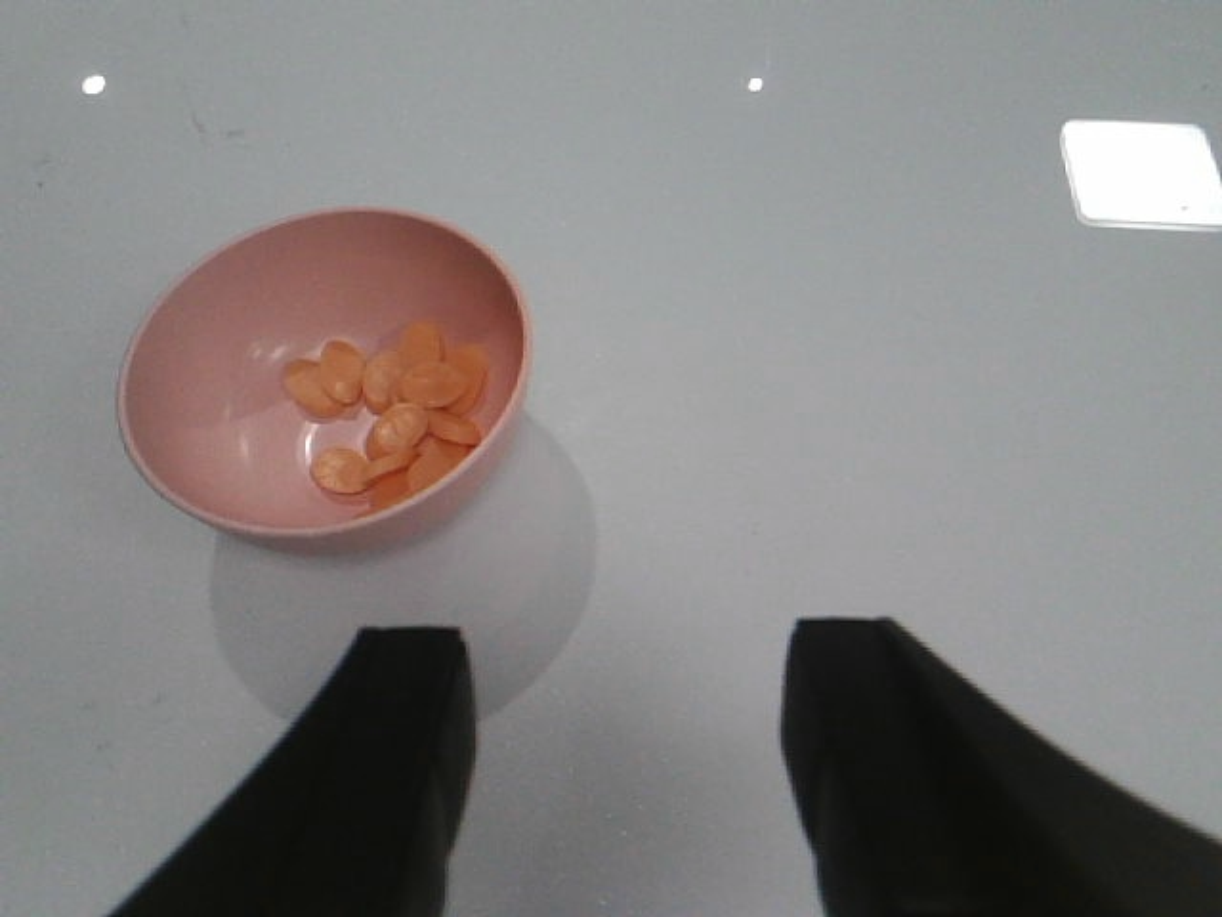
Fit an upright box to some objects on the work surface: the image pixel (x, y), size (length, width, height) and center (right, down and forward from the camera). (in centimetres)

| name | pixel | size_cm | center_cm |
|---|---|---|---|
| pink bowl | [205, 417] | [13.4, 13.3, 5.6] | [-9.2, -1.9, 33.4] |

